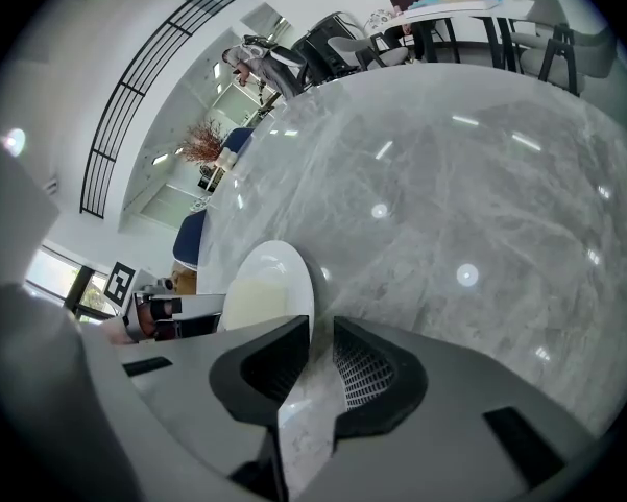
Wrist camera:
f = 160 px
Question: Quick one: the spot at (181, 211) nearer the lens than the plate at (279, 258)?
a. No
b. Yes
Answer: a.

Question: Taking 300mm as the threshold, is the spot at (365, 264) beyond it from the camera?
a. No
b. Yes
Answer: a.

Question: Report the depth value at the spot at (390, 249).
a. 104mm
b. 172mm
c. 63mm
d. 38mm
Answer: a.

Question: How much distance separates the camera from the spot at (249, 271)?
a. 196mm
b. 371mm
c. 55mm
d. 104mm
Answer: a.

Question: distance the plate at (279, 258) and the spot at (249, 271)
a. 42mm
b. 58mm
Answer: b.

Question: Estimate depth: the spot at (427, 306).
a. 80mm
b. 144mm
c. 260mm
d. 44mm
Answer: a.

